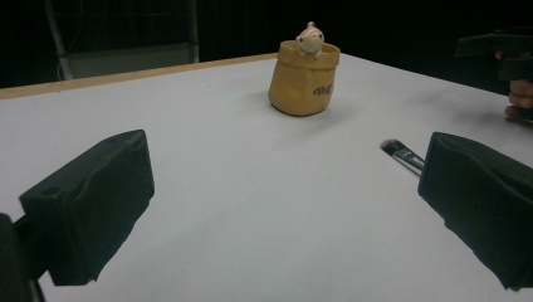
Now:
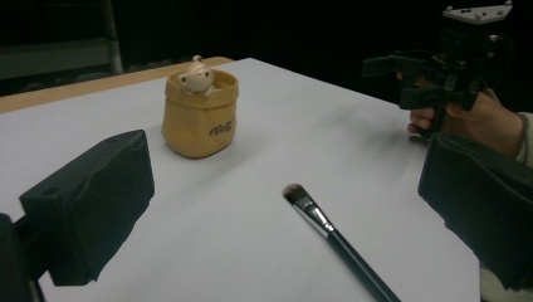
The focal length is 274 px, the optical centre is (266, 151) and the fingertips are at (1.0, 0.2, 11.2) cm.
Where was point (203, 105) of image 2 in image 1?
[312, 65]
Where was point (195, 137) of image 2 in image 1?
[301, 95]
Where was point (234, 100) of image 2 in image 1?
[335, 66]
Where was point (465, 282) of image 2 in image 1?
out of view
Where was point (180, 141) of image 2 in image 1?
[286, 99]
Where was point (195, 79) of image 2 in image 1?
[310, 41]
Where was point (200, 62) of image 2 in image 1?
[314, 27]
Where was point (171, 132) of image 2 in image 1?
[279, 92]
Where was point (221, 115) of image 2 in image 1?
[325, 77]
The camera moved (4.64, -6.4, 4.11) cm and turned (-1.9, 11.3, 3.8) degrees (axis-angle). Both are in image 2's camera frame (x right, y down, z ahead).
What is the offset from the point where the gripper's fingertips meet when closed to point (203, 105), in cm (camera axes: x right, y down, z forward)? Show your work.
Match in image 1: (312, 65)
Lens distortion: small
With the camera's turn undone = (312, 65) rotated by (1.9, -11.3, -3.8) degrees = (252, 55)
Disparity in y = 55 - 105 = -50 px
Pixels from centre = 55 - 151 = -96 px
Depth = (focal length * move down - pixels from centre * move ahead) / disparity = (274 * (-6.4) - (-96) * 4.11) / (-50) = (-1753.6 - (-394.56)) / (-50) = -1359.04 / (-50) = 27.2 cm
Right of the camera = (x - centre x) * depth / focal length = (203 - 266) * 27.2 / 274 = -6.3 cm
Down from the camera = (y - centre y) * depth / focal length = (105 - 151) * 27.2 / 274 = -4.6 cm
Offset = (right, down, depth) - fingertips = (-6.3, -4.6, 27.2) - (1.0, 0.2, 11.2) = (-7.3, -4.8, 16.0) cm
Between the fingers? no
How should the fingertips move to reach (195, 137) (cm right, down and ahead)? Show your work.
Match in image 1: (301, 95)
Lens distortion: small
With the camera's turn undone = (301, 95) rotated by (1.9, -11.3, -3.8) degrees = (243, 85)
Disparity in y = 85 - 137 = -52 px
Pixels from centre = 85 - 151 = -66 px
Depth = (focal length * move down - pixels from centre * move ahead) / disparity = (274 * (-6.4) - (-66) * 4.11) / (-52) = (-1753.6 - (-271.26)) / (-52) = -1482.34 / (-52) = 28.5 cm
Right of the camera = (x - centre x) * depth / focal length = (195 - 266) * 28.5 / 274 = -7.4 cm
Down from the camera = (y - centre y) * depth / focal length = (137 - 151) * 28.5 / 274 = -1.5 cm
Offset = (right, down, depth) - fingertips = (-7.4, -1.5, 28.5) - (1.0, 0.2, 11.2) = (-8.4, -1.7, 17.3) cm
Between the fingers? no
